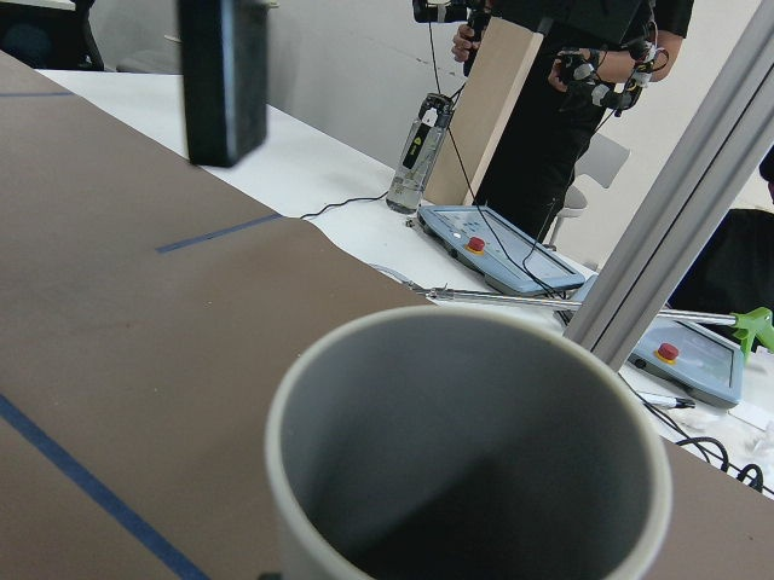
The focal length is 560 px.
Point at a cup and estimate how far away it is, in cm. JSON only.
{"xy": [448, 441], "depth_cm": 16.3}
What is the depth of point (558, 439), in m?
0.146
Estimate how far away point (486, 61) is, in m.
1.125
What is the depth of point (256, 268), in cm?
58.3
